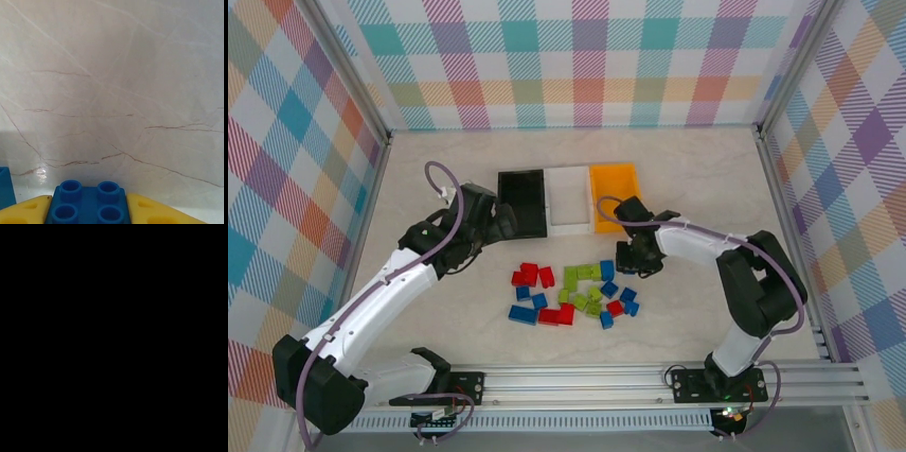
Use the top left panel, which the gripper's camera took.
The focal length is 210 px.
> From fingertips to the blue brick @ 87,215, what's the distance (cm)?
1.6 centimeters away.
